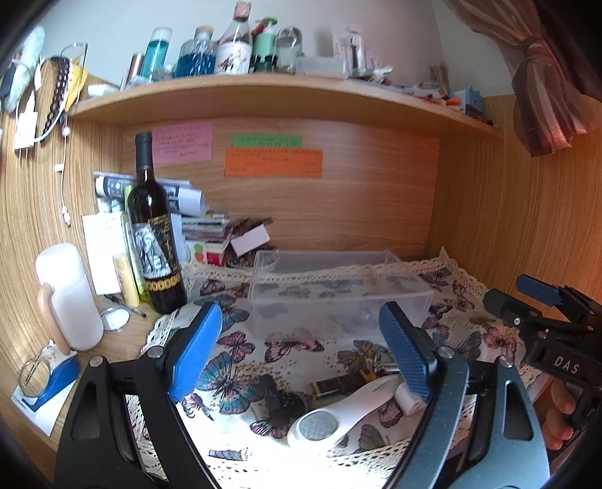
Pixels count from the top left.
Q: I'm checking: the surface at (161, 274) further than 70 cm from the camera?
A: no
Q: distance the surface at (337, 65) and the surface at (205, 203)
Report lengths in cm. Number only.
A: 38.2
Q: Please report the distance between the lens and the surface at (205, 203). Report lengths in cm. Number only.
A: 47.0
